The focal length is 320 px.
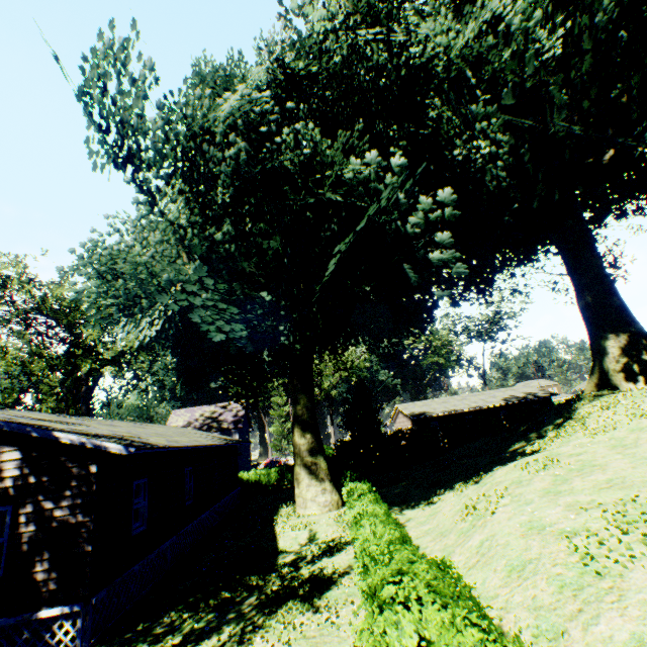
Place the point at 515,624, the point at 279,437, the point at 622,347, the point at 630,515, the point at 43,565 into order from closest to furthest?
the point at 515,624, the point at 630,515, the point at 43,565, the point at 622,347, the point at 279,437

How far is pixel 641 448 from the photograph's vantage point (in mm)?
10273

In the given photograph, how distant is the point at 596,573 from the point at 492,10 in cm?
2122

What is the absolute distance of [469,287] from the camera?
22.8m

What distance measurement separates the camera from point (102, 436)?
32.1ft

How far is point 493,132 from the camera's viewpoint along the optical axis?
1439 cm

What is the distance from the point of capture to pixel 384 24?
11.2 m

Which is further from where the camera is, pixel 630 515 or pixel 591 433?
pixel 591 433

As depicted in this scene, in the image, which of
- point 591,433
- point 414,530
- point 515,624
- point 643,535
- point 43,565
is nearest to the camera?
point 515,624

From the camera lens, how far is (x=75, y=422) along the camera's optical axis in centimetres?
1266

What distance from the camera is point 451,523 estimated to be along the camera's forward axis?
10.6 m

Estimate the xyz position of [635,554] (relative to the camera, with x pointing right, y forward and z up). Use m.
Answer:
(5.52, 5.73, -4.09)

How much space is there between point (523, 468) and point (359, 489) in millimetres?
6091

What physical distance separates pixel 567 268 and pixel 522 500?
14787 mm

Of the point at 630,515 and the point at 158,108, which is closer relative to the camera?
the point at 630,515

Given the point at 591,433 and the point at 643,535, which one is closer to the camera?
the point at 643,535

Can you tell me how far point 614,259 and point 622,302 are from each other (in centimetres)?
2102

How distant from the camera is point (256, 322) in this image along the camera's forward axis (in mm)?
14180

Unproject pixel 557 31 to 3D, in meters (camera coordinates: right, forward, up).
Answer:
(9.87, 13.65, 12.30)

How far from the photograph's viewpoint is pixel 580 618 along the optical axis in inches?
197

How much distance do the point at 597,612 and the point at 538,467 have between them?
7.27 metres

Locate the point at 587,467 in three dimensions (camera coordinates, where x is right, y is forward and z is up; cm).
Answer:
(813, 995, -443)

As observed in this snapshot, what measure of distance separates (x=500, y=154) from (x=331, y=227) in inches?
328
